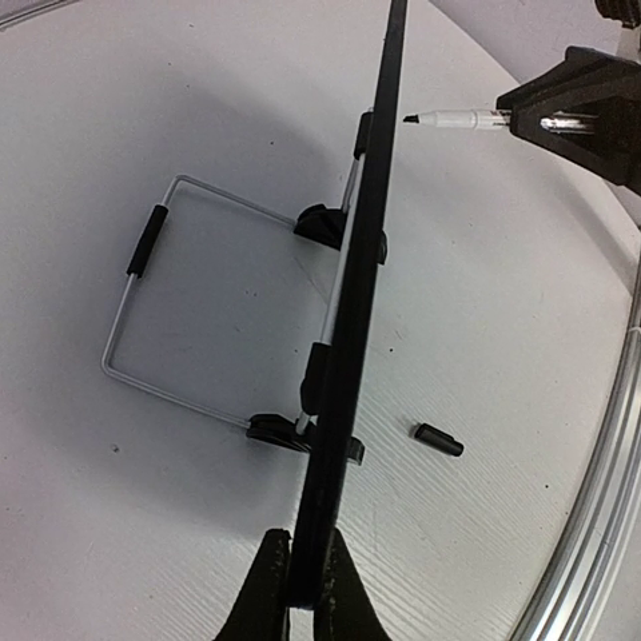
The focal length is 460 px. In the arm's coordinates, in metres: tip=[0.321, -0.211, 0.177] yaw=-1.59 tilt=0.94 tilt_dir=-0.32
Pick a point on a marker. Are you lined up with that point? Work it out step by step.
Marker: at (473, 119)
Spot straight below the gripper: (194, 519)
Error right in the picture ≈ 0.084 m
Error up in the picture ≈ 0.172 m
Picture right, in the arm's axes = (cos(yaw), sin(yaw)) = (cos(-1.59), sin(-1.59)) = (-0.019, -1.000)
Picture up, in the arm's axes = (-sin(yaw), cos(yaw)) = (1.000, -0.019)
Move = error right × picture right + error up × picture up = 0.084 × (-0.019, -1.000) + 0.172 × (1.000, -0.019) = (0.170, -0.087) m
New position = tip + move = (0.321, -0.211) + (0.170, -0.087) = (0.491, -0.298) m
Distance to move = √(0.170² + (-0.087)²) = 0.191 m
Lined up (within 0.02 m)? 0.191 ≥ 0.02, so no
